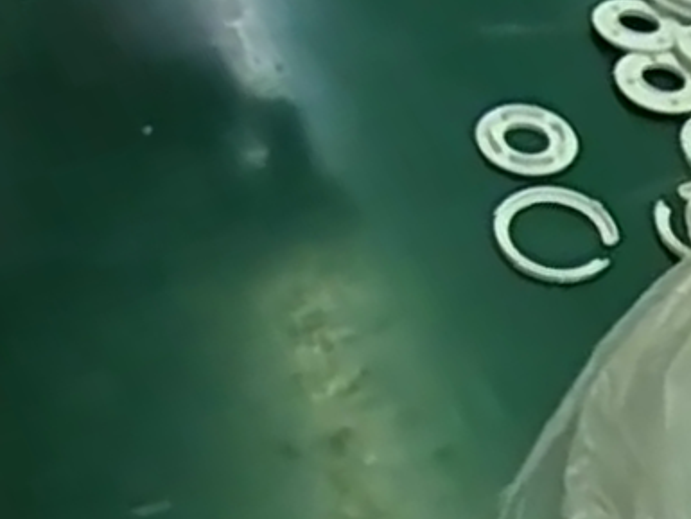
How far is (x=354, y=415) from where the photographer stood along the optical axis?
1.626 feet

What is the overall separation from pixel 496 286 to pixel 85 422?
0.580 feet

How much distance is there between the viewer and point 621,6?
0.674 meters

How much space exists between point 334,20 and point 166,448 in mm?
281

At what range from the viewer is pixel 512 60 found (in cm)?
65.0

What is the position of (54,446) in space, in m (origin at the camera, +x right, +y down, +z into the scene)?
(-0.103, 0.066, 0.469)

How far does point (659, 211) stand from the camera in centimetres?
58.4

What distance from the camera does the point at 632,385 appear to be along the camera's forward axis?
0.480 metres

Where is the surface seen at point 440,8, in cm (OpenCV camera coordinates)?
(5.0, -13.2, 69.7)

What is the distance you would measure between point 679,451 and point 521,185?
0.181 m

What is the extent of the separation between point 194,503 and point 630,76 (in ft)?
1.041

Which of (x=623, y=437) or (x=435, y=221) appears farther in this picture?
(x=435, y=221)

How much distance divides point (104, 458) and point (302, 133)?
18.9 cm

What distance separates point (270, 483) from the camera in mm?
469

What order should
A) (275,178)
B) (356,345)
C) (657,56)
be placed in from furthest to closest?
(657,56) → (275,178) → (356,345)

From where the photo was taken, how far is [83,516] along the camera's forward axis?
453mm

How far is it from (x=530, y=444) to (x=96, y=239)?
20.5 cm

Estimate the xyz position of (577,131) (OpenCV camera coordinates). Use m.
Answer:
(0.107, -0.059, 0.613)

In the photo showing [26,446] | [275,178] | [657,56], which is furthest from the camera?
[657,56]

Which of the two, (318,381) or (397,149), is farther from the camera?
(397,149)

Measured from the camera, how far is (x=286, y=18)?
0.672 meters

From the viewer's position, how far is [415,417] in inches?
19.53

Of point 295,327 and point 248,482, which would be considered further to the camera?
point 295,327
